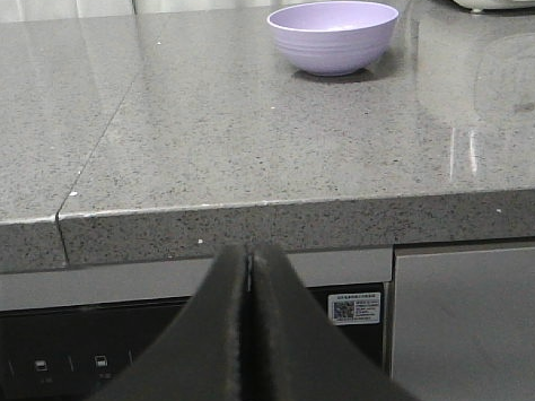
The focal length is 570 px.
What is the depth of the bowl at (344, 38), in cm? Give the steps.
Physical size ≈ 11.6 cm
Endpoints: (273, 38), (391, 38)
Size in pixels = 391 - 273 = 118 px
Depth = focal length × physical size / size in pixels = 570 × 11.6 / 118 = 56.0 cm
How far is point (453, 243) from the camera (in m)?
0.405
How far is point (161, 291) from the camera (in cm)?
42.0
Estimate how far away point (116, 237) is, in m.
0.382
